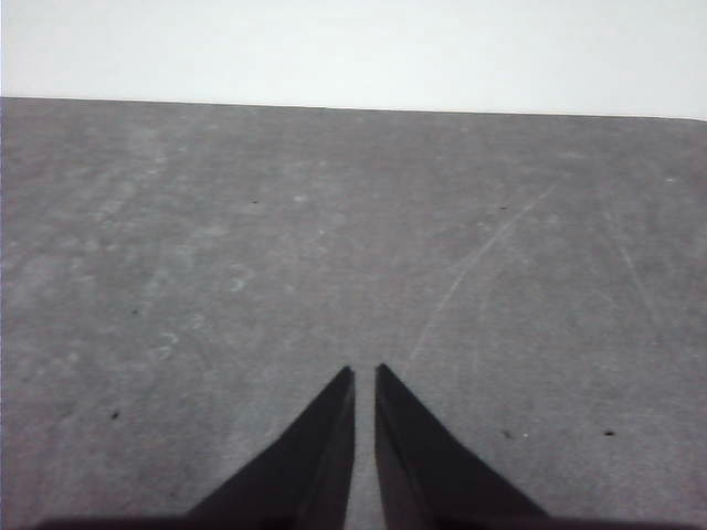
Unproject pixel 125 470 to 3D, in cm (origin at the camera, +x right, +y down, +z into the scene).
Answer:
(-10.8, 9.4, 22.7)

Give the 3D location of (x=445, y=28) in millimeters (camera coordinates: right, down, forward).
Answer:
(104, -293, 622)

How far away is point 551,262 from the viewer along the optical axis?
387 mm

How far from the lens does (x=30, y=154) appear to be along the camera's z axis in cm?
51.7

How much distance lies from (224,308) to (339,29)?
0.443m

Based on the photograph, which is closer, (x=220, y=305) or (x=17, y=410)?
(x=17, y=410)

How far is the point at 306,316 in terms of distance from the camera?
1.057 feet

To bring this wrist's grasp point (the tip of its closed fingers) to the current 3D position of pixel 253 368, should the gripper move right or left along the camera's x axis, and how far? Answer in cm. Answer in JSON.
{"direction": "left", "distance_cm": 6.3}

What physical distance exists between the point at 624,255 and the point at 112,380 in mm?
375

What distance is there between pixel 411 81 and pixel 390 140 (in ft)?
0.380

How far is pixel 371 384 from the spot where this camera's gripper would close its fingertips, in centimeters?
15.8

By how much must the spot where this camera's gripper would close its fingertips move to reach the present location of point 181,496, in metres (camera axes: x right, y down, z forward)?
(-0.080, 0.072, 0.095)

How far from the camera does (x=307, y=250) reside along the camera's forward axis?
38.9 cm

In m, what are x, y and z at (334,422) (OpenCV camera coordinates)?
(-0.005, 0.029, 0.092)

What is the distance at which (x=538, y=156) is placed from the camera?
57.4cm

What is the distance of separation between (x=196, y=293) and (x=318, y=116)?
394 millimetres

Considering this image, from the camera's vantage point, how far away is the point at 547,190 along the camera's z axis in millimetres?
497

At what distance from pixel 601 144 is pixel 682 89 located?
0.538 ft

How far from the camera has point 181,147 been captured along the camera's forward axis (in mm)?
549

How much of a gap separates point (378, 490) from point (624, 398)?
149 mm

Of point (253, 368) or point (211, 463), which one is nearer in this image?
point (211, 463)

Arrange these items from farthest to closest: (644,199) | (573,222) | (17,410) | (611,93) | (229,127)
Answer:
(611,93) > (229,127) > (644,199) > (573,222) > (17,410)

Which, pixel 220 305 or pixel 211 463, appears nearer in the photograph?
pixel 211 463

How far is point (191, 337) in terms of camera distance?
30.2cm

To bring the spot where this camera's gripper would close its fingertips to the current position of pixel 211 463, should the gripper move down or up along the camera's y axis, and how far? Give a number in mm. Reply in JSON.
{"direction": "down", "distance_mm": 63}

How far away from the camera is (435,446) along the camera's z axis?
0.273ft

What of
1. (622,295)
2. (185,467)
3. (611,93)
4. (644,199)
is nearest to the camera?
(185,467)
